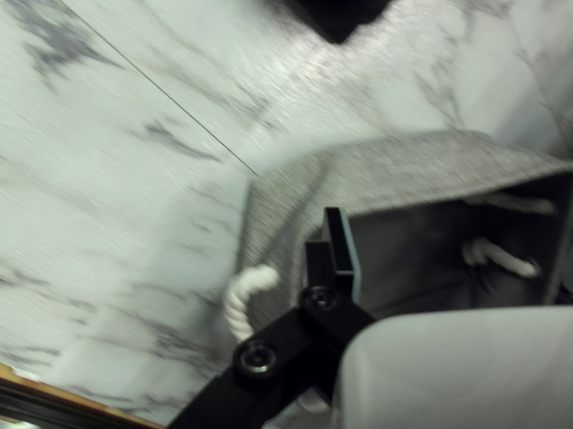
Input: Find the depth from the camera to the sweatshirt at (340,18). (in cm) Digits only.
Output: 34.0
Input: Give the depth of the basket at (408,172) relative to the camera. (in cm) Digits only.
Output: 34.4
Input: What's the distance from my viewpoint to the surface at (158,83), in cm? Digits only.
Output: 33.3
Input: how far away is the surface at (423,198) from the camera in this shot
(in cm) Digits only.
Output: 31.8
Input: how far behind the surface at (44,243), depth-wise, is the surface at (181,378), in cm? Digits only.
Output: 10.7
